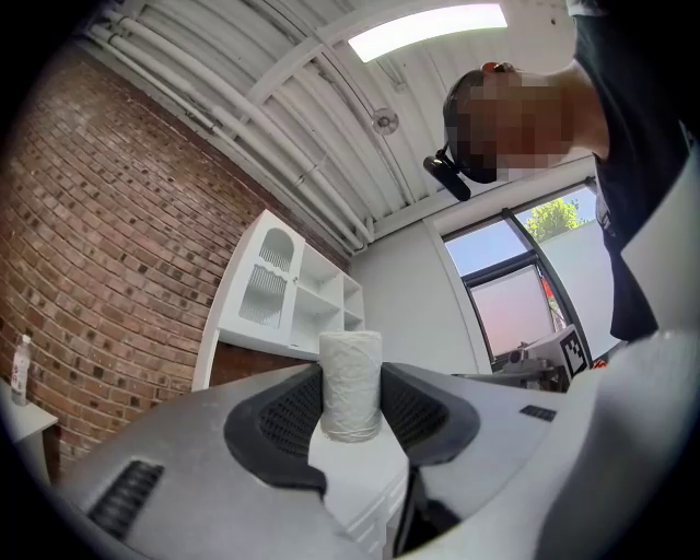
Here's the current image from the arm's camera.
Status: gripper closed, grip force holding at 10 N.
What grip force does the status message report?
The reported grip force is 10 N.
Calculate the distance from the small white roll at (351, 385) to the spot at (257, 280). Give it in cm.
Approx. 70 centimetres.
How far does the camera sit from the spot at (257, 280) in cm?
Approx. 66 centimetres.
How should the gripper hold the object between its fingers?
Gently but firmly, by its sides
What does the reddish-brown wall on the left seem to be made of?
Brick
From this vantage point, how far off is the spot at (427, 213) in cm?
Approx. 187 centimetres.
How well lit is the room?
Brightly lit, by daylight and a ceiling light
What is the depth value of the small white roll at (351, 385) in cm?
Approx. 10 centimetres.
